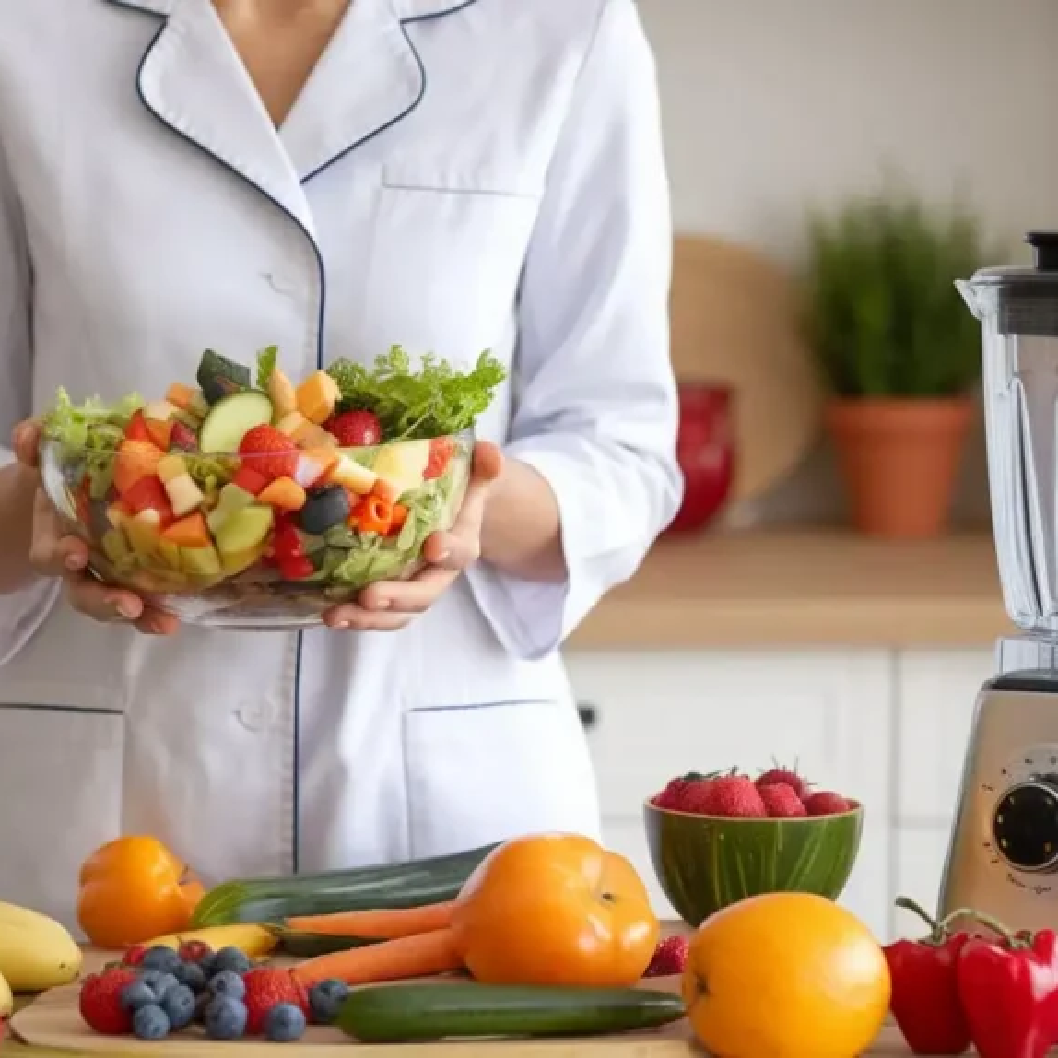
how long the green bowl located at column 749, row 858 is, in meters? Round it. 0.11 meters.
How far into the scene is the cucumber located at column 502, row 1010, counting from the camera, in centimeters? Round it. 170 centimeters.
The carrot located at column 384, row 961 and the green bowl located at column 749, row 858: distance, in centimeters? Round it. 21 centimeters.
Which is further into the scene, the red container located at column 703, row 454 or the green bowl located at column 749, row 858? The red container.
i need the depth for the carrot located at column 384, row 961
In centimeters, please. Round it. 179 centimeters.
